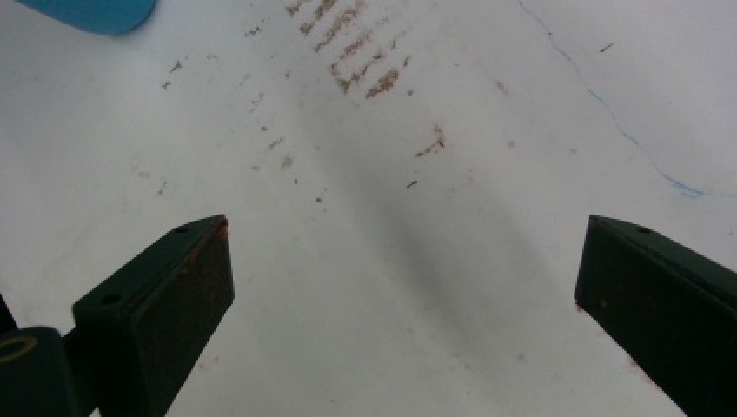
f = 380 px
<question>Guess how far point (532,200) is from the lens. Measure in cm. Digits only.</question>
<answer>18.5</answer>
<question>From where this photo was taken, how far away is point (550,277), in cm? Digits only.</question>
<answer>18.2</answer>
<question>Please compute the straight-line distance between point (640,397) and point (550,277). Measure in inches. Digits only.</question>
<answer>2.6</answer>
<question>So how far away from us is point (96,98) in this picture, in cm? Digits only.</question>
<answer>25.2</answer>
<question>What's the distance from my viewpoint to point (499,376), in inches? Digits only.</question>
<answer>7.4</answer>
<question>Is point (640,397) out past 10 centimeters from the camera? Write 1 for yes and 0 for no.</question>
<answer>1</answer>
